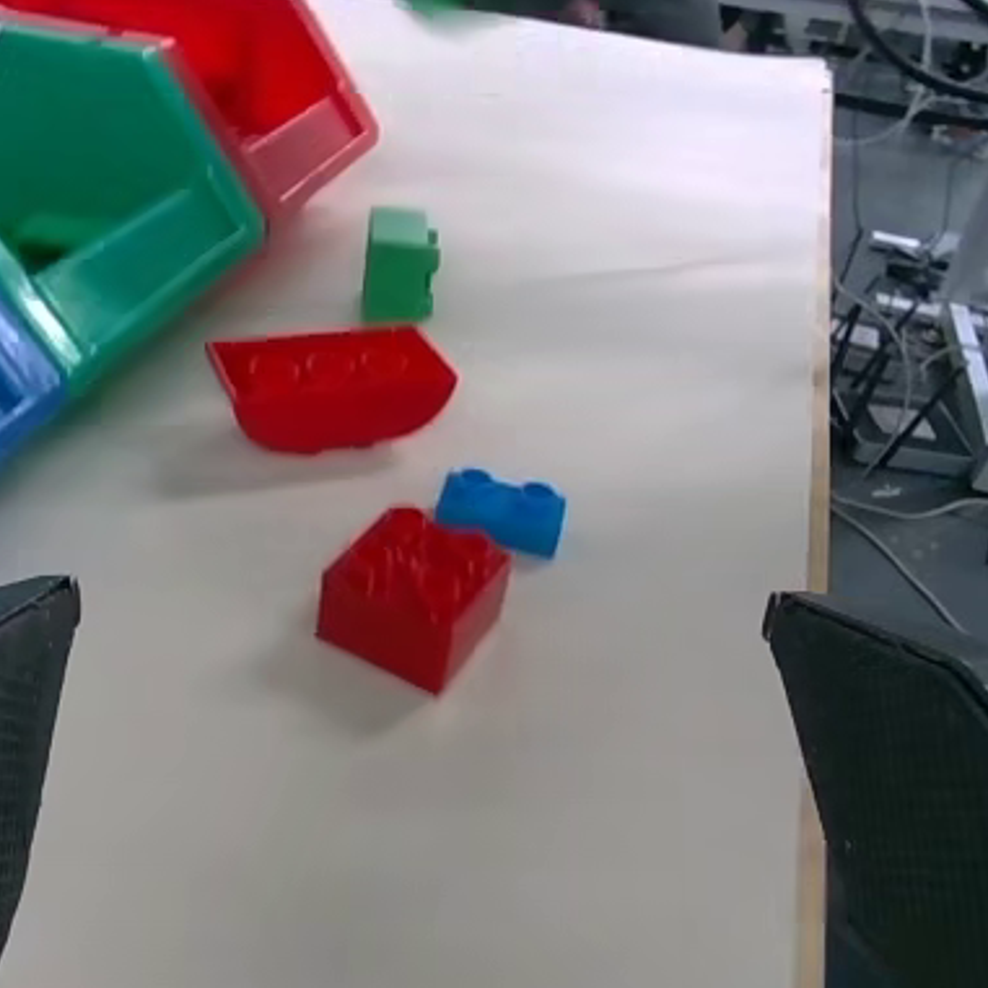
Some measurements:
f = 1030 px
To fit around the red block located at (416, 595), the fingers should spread 35 mm.
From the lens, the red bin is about 427 mm away.
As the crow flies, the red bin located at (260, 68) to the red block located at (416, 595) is 306 mm.
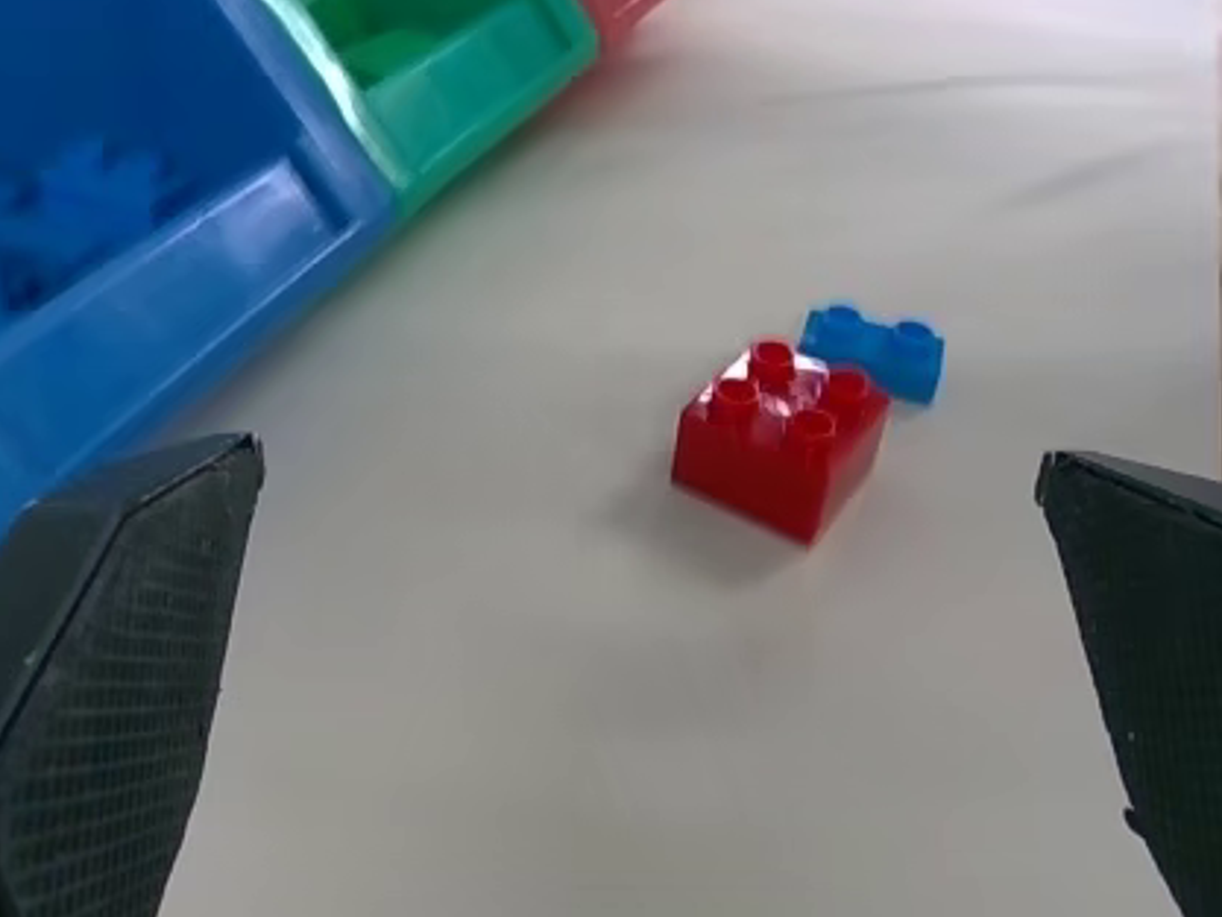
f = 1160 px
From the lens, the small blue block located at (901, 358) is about 254 mm away.
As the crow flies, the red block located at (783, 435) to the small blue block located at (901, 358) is 54 mm.
